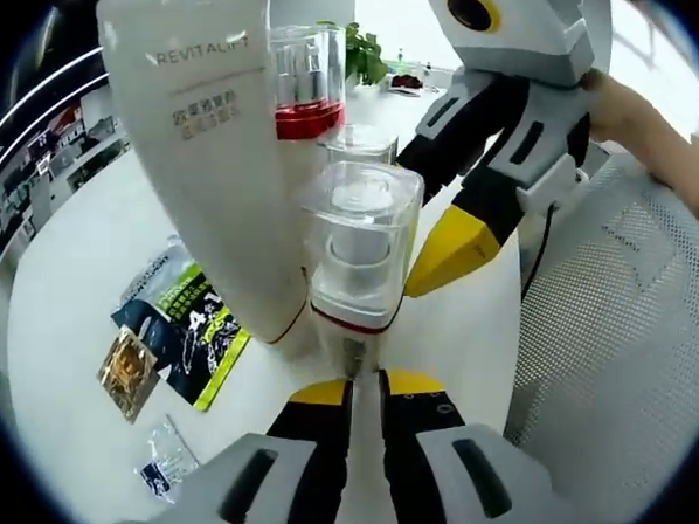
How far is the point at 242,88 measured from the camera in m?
0.056

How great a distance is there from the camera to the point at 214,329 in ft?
0.517

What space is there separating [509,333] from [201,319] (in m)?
0.235

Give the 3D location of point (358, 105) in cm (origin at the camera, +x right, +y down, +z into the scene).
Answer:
(2.3, -47.2, 64.3)

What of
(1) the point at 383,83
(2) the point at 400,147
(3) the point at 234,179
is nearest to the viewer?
(3) the point at 234,179

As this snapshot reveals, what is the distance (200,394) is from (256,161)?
0.147m

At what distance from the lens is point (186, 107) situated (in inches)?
1.70

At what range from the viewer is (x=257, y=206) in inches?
3.13

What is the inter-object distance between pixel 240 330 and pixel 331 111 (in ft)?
0.488

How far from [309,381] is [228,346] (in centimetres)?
6.2

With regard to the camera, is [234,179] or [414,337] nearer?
[234,179]

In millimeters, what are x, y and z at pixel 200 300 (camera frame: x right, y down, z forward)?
(-121, 31, 173)

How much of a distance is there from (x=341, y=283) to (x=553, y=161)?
0.092 meters

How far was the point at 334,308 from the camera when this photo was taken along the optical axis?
0.068m

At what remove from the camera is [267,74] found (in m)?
0.062

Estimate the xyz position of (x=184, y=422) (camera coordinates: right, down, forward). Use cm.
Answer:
(-10.9, 10.5, 10.8)

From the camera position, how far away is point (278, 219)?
3.59 inches

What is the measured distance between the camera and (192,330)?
0.154 metres

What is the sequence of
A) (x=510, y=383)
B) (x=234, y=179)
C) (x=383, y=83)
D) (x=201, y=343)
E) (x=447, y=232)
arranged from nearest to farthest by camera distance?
(x=234, y=179)
(x=447, y=232)
(x=510, y=383)
(x=201, y=343)
(x=383, y=83)

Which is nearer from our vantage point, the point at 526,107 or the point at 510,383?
the point at 526,107

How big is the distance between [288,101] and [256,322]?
0.320 feet

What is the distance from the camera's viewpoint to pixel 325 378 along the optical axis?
0.140m
